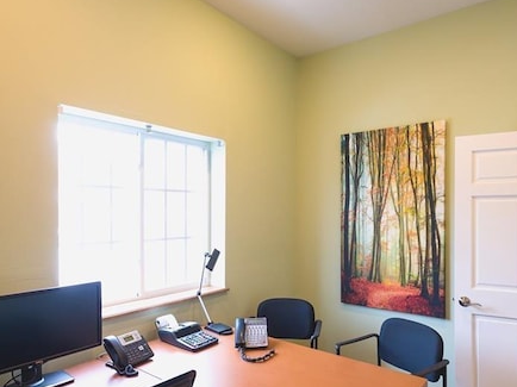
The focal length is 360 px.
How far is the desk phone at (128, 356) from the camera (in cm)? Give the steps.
Edge pixels: (106, 352), (153, 352)
Real span parallel to the image plane: about 24.2 cm
Span in the image = 153 - 106 = 47 px
Distance = focal length * real span / span in the image = 360 * 24.2 / 47 = 185.4 cm
